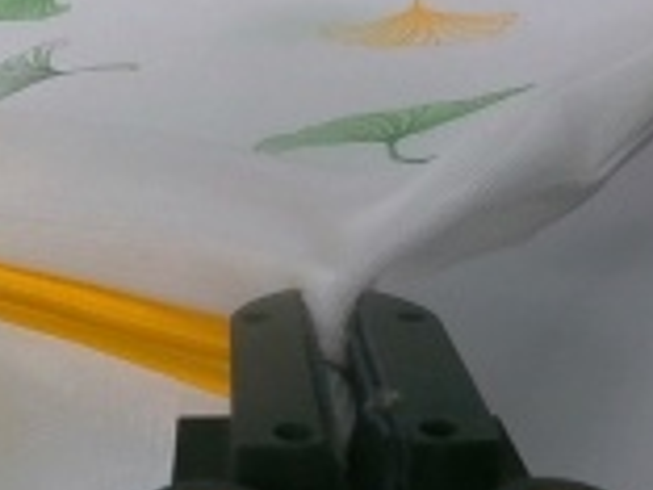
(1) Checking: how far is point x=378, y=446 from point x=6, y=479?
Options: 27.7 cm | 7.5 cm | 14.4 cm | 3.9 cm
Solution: 14.4 cm
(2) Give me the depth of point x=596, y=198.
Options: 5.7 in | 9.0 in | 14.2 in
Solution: 9.0 in
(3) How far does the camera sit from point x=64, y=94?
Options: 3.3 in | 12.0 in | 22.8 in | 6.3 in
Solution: 12.0 in
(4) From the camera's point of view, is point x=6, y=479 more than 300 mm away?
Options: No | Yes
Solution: No
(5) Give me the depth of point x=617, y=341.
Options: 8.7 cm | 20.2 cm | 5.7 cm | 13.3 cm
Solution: 20.2 cm
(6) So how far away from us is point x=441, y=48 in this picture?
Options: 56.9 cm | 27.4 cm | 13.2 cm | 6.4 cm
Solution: 27.4 cm
